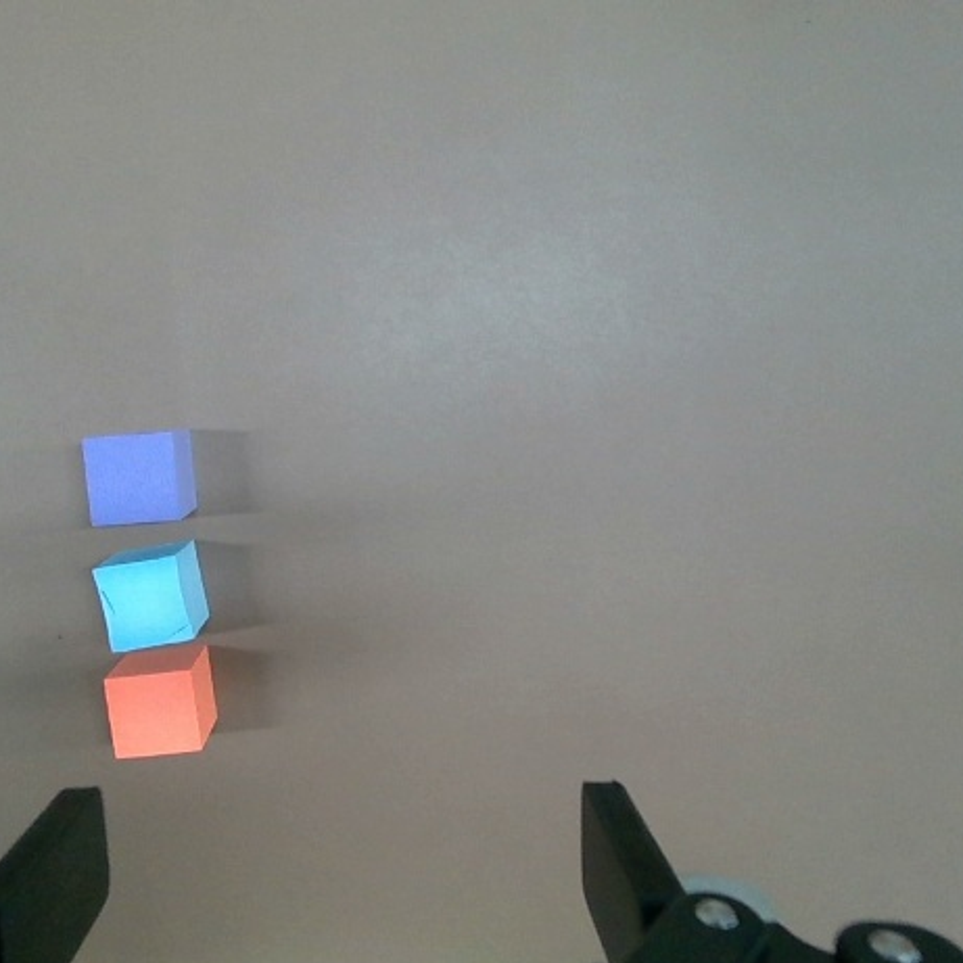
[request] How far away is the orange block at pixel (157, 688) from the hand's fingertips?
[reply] About 44 cm.
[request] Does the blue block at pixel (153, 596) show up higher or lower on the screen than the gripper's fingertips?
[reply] Higher.
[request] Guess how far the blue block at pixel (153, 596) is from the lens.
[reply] About 55 cm.
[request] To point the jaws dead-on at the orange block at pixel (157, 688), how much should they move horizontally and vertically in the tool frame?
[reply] Left by 15 cm, down by 11 cm.
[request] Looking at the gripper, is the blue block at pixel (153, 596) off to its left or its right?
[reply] Left.
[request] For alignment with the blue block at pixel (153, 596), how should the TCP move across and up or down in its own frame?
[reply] Left by 15 cm, down by 5 cm.
